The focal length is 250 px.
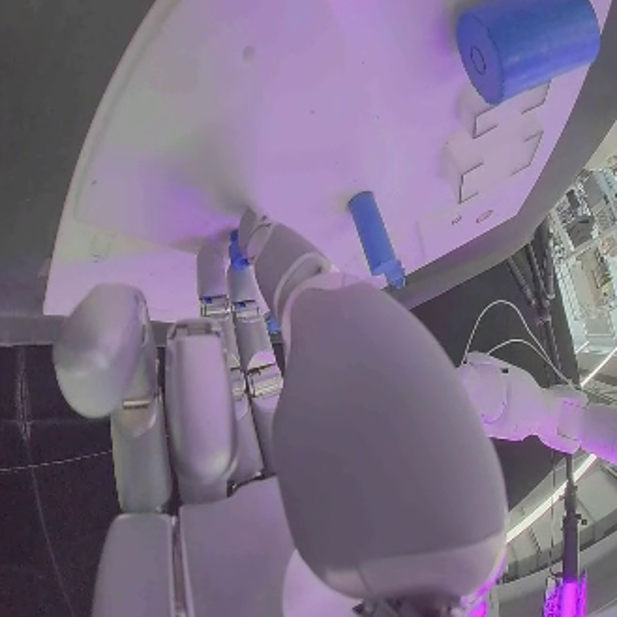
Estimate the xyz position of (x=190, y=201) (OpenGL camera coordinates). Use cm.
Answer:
(-5.6, 4.1, -10.8)

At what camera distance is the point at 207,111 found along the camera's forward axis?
76 mm

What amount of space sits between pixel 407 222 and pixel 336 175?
0.348ft

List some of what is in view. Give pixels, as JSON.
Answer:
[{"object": "thick cylinder", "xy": [527, 42]}]

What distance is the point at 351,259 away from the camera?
23.8cm

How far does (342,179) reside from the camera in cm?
13.5

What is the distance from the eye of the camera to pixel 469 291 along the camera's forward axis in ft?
2.22

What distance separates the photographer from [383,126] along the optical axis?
0.11m

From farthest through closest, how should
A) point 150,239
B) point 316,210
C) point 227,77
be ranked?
point 316,210
point 150,239
point 227,77

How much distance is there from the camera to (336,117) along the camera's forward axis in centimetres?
10.1

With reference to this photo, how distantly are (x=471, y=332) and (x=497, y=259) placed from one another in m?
0.20

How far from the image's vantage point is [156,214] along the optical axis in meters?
0.11

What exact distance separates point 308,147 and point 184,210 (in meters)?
0.06

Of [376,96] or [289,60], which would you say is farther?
[376,96]

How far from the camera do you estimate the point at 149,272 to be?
0.15 metres

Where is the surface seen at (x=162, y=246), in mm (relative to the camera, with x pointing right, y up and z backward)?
(-84, 29, -131)

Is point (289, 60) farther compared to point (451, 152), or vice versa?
point (451, 152)

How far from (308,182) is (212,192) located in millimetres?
49
